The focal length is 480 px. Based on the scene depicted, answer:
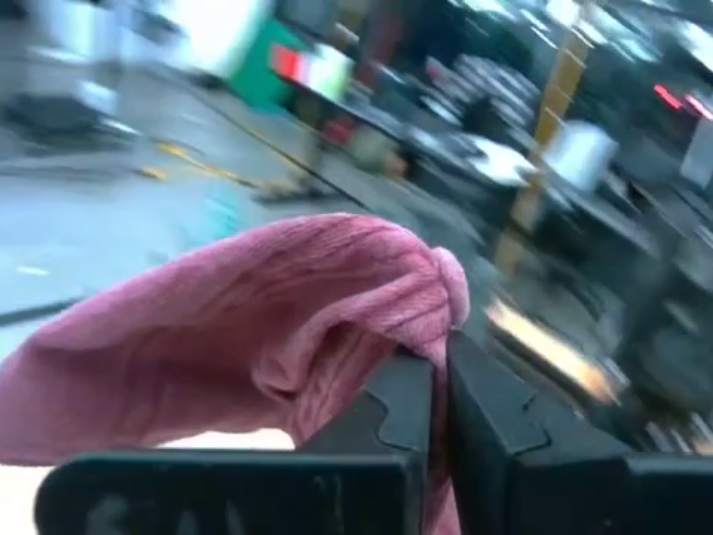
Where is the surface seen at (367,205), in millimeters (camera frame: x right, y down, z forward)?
(85, -448, 3518)

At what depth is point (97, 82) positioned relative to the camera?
10.672 ft

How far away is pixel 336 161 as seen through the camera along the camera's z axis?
4.149m

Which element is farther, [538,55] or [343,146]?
[343,146]

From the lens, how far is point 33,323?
173.3 cm

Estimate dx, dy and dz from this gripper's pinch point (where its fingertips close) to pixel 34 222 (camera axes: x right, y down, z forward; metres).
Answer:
(-1.509, -0.230, 2.166)

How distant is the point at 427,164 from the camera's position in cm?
253.1

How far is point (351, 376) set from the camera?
0.111 meters

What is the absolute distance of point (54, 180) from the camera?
2656mm

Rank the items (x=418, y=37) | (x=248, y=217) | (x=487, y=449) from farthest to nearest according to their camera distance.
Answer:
(x=418, y=37), (x=248, y=217), (x=487, y=449)

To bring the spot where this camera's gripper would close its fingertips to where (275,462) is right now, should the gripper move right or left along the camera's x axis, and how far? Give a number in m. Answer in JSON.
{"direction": "left", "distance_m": 0.020}

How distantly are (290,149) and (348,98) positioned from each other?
5.074 ft

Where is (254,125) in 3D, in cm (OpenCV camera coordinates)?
(-92.9, -130.0, 445.2)

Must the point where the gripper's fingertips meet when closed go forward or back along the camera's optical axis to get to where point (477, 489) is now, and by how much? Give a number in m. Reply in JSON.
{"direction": "back", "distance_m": 0.044}

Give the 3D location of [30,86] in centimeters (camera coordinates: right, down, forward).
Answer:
(-195.7, -108.4, 294.3)

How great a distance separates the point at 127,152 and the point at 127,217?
3.142ft

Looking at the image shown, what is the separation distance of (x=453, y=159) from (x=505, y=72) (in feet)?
3.708

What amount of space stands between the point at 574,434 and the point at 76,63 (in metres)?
3.804

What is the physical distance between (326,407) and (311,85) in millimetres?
2692

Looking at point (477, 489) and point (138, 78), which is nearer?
point (477, 489)

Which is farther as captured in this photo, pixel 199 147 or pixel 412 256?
pixel 199 147

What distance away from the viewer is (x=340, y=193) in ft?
11.960

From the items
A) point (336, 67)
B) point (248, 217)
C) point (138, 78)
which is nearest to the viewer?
point (336, 67)

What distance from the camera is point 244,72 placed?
14.212 feet

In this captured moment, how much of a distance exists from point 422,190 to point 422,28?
1150mm

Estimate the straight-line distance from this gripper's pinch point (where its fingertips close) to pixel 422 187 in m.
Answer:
3.560

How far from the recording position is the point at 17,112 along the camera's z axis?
273.6cm
